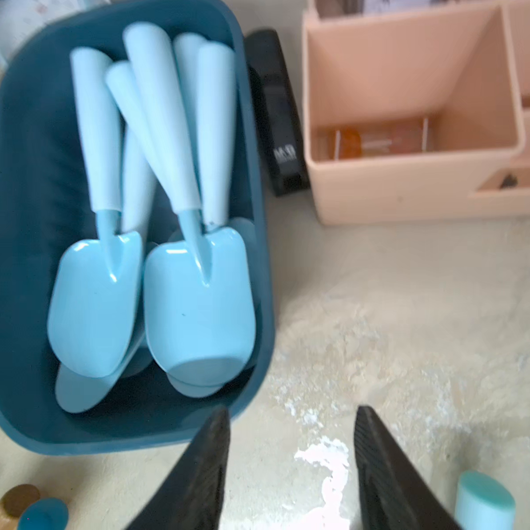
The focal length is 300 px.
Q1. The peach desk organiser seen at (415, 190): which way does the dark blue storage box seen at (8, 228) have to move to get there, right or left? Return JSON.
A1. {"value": "right"}

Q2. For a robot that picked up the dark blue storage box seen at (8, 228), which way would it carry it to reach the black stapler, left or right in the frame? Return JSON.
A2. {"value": "right"}

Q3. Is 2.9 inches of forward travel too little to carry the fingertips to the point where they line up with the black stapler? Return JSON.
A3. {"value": true}

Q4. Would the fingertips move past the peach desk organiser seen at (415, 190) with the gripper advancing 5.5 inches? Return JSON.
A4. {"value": true}

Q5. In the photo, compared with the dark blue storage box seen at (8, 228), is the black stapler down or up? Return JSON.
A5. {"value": "up"}

